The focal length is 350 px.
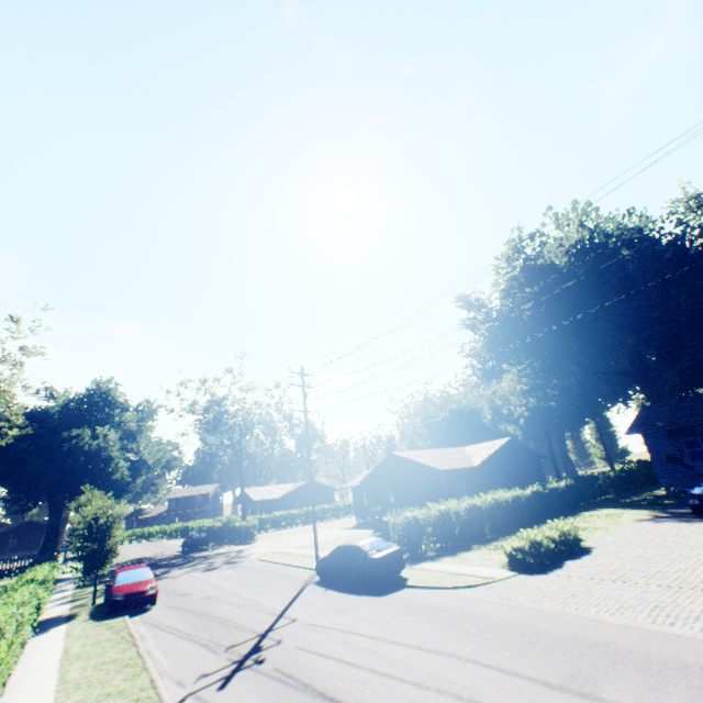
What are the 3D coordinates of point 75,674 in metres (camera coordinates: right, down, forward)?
(-7.54, 8.83, 9.59)

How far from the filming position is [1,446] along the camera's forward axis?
153 ft

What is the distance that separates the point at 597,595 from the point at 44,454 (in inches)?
2512

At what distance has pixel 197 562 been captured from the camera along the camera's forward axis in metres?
28.4

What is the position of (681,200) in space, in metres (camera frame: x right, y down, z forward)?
(41.58, -19.03, 44.28)

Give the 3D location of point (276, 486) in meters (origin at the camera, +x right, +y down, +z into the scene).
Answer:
(-14.09, 25.19, 65.81)

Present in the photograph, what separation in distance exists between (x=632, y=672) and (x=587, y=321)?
39.1 m

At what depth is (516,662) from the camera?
738 centimetres

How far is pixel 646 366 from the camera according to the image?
4131 centimetres

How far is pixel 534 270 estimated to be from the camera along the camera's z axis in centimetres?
4403

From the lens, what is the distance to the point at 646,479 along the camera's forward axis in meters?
41.2

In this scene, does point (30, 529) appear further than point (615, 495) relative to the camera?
Yes

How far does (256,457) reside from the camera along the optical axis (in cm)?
5244

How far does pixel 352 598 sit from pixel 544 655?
7.81 m

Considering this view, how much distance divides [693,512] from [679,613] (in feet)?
55.7

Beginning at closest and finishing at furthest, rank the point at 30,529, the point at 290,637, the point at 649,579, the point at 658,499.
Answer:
the point at 290,637 < the point at 649,579 < the point at 658,499 < the point at 30,529

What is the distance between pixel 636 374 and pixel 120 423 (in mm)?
78886

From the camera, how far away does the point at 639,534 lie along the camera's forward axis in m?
17.4

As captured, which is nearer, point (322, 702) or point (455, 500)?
point (322, 702)

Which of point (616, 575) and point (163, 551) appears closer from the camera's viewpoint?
point (616, 575)

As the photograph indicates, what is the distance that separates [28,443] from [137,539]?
3423 cm

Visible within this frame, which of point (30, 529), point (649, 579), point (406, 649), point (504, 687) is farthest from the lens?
point (30, 529)

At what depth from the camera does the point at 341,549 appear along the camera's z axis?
16.3 metres
